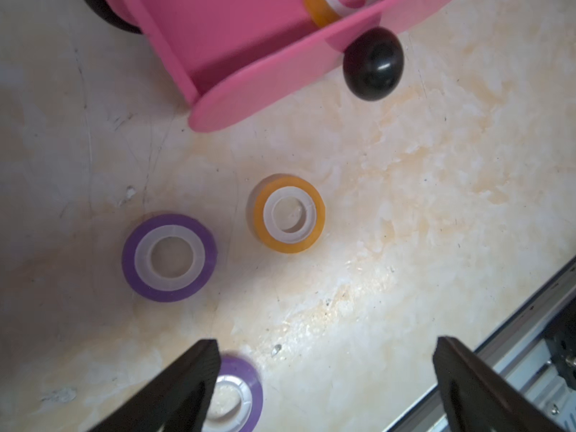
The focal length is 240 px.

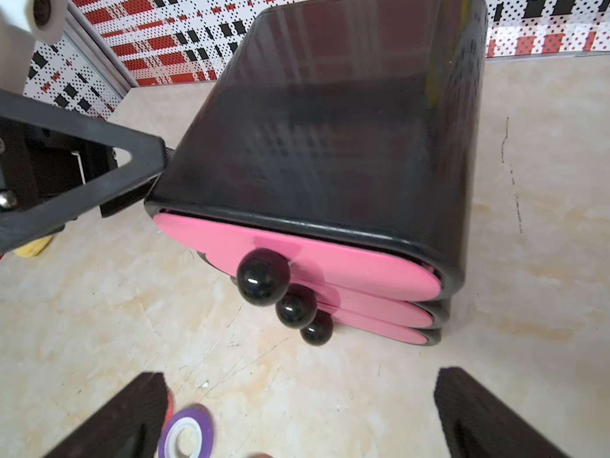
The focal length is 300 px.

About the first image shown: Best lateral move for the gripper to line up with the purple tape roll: left.
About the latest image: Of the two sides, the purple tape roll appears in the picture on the left.
